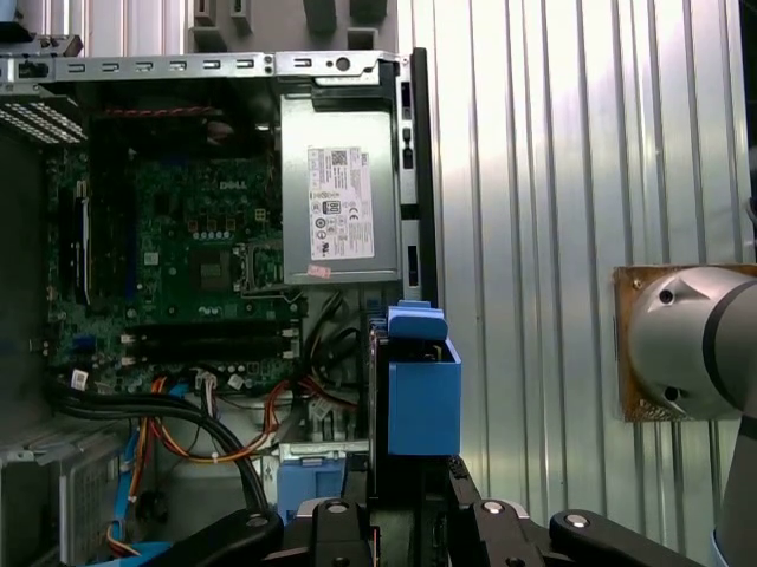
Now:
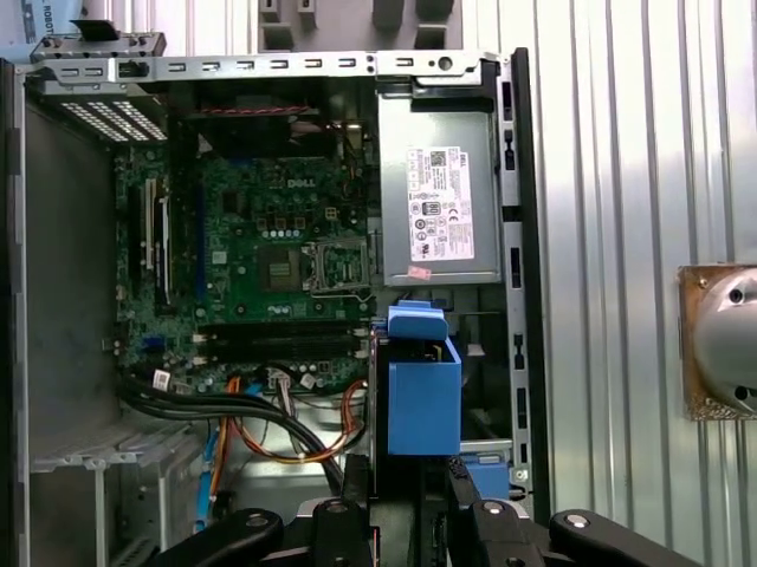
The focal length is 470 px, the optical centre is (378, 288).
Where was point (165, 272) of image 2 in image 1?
[84, 272]
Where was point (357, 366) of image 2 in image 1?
[287, 367]
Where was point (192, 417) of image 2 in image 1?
[112, 417]
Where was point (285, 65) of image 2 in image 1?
[184, 66]
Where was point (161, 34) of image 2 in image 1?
[76, 37]
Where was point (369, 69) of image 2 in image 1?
[267, 69]
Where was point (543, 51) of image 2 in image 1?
[478, 54]
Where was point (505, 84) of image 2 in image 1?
[404, 84]
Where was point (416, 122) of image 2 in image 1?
[319, 122]
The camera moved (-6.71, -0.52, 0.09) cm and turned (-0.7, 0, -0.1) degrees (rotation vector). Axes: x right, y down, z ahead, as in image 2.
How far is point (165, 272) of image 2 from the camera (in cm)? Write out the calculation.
Same point in image 1: (84, 272)
Lens distortion: small
With the camera's turn undone = (84, 272) rotated by (0.7, 0, 0.1) degrees = (84, 266)
Shift in x = 84 - 165 = -81 px
Pixels from centre = 84 - 378 = -294 px
Depth = (focal length * move right - pixels from centre * move ahead) / shift = (470 * (-6.71) - (-294) * 0.09) / (-81) = (-3153.7 - (-26.46)) / (-81) = -3127.24 / (-81) = 38.6 cm
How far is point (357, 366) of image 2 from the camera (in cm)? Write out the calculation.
Same point in image 1: (287, 367)
Lens distortion: small
With the camera's turn undone = (287, 367) rotated by (0.7, 0, 0.1) degrees = (287, 361)
Shift in x = 287 - 357 = -70 px
Pixels from centre = 287 - 378 = -91 px
Depth = (focal length * move right - pixels from centre * move ahead) / shift = (470 * (-6.71) - (-91) * 0.09) / (-70) = (-3153.7 - (-8.19)) / (-70) = -3145.51 / (-70) = 44.9 cm
